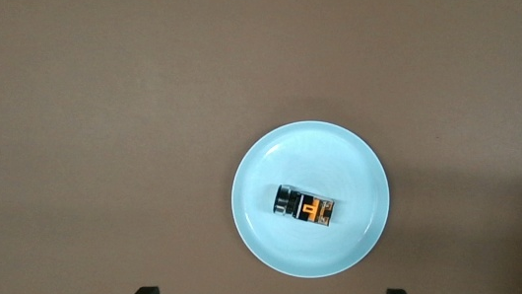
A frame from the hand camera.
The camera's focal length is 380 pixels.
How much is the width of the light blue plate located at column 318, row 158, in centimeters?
18.6 cm
